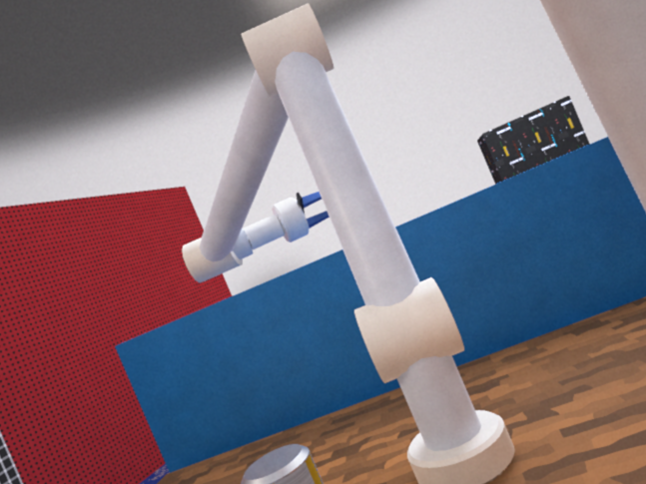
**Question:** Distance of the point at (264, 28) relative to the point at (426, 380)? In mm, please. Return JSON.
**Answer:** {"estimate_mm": 428}

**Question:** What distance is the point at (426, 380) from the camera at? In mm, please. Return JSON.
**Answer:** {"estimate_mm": 490}

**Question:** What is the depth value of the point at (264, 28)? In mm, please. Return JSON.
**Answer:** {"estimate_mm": 597}

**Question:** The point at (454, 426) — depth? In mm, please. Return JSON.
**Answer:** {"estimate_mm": 489}

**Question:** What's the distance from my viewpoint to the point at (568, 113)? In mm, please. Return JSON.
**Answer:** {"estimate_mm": 2288}

